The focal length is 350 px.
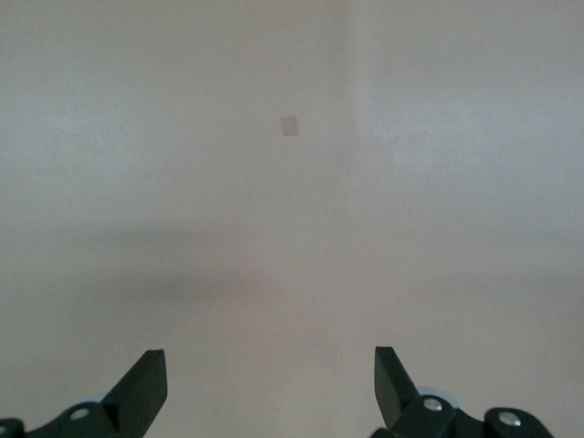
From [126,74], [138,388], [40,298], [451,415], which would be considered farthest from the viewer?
[40,298]

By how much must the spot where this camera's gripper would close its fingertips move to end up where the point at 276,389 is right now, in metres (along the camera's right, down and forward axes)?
(-0.022, 0.221, 0.436)

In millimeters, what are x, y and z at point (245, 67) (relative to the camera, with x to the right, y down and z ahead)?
(-74, -236, 536)

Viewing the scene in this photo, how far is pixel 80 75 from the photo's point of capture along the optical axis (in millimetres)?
536

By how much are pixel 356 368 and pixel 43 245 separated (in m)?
0.553

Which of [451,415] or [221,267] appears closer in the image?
[451,415]

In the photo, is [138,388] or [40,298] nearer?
[138,388]

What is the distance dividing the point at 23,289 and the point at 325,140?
548 mm

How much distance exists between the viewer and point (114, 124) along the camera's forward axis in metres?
0.545

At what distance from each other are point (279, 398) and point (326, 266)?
9.57 inches

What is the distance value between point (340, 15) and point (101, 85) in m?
0.379

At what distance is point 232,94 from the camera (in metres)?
0.541

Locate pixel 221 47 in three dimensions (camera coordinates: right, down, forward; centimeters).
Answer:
(-11.1, -26.5, 53.2)

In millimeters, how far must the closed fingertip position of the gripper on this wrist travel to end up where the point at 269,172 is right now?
417

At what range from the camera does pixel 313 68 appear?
1.761 ft

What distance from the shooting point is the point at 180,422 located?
60.7 centimetres

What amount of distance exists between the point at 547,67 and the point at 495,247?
11.34 inches

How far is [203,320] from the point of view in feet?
1.918

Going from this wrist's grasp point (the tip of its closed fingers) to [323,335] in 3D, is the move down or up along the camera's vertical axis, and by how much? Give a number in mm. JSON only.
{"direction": "down", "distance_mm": 125}

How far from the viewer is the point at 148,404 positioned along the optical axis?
0.434 feet

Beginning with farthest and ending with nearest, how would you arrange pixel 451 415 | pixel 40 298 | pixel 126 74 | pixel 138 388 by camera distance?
1. pixel 40 298
2. pixel 126 74
3. pixel 138 388
4. pixel 451 415

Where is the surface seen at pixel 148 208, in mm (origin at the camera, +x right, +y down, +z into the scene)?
(-233, -23, 562)

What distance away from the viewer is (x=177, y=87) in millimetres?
539

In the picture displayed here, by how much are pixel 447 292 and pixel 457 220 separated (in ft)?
0.394

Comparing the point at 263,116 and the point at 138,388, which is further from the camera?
the point at 263,116

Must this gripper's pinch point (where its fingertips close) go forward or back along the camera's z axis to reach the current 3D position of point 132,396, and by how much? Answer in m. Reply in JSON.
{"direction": "back", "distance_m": 0.046}

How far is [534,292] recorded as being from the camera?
581 mm
